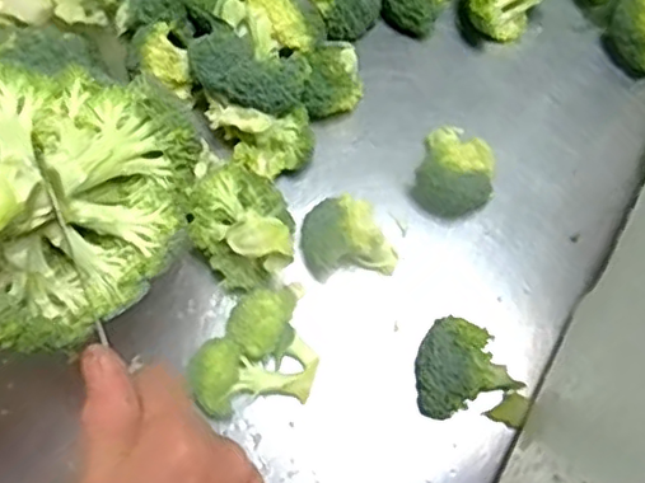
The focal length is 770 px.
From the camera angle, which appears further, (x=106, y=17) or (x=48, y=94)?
(x=106, y=17)

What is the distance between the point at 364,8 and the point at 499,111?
0.370 ft

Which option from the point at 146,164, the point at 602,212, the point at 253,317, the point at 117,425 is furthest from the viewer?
the point at 602,212

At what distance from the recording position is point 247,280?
44.4 centimetres

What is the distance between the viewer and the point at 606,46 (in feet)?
1.699

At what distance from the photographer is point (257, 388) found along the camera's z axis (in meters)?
0.434

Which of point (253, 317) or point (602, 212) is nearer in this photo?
point (253, 317)

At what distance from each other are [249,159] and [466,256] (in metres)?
0.145

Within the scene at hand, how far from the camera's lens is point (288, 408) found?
44.7 centimetres

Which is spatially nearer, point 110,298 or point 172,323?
point 110,298

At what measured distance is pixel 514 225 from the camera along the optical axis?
18.83 inches

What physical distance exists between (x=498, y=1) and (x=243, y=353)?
27.2cm

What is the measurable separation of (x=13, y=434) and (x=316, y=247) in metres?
0.210

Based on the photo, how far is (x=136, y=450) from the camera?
0.290 metres

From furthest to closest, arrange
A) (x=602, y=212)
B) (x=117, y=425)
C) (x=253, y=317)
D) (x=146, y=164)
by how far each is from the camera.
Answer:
(x=602, y=212), (x=253, y=317), (x=146, y=164), (x=117, y=425)

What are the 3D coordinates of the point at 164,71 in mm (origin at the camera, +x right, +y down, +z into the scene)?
(-95, -103, 467)

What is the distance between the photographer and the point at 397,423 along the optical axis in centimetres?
44.9

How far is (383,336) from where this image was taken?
0.457m

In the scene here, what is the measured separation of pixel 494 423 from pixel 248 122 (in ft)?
0.736

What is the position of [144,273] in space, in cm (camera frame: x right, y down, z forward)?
(-7.6, 1.4, 33.0)

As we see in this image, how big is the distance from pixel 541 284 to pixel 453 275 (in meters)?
0.054

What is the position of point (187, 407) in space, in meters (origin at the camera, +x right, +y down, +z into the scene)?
(-0.052, 0.064, 0.295)

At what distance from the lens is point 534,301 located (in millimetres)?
462
